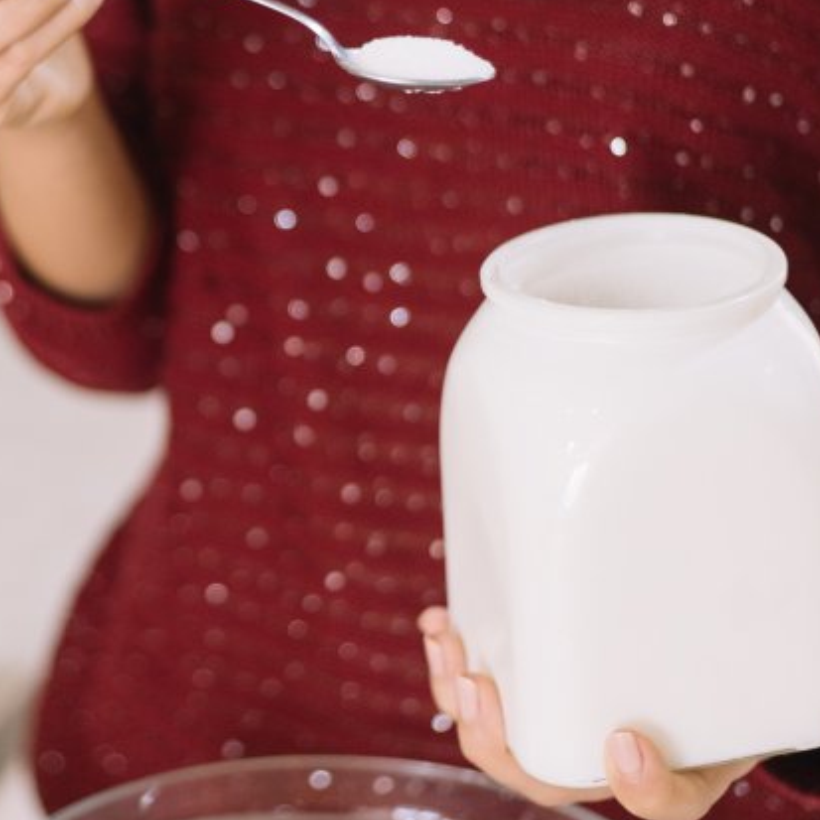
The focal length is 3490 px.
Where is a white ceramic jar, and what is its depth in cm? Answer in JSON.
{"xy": [648, 495], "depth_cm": 92.5}
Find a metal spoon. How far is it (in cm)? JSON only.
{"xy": [350, 60], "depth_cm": 104.3}
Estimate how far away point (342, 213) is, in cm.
115.7
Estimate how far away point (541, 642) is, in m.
0.950
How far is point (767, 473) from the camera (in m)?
0.926
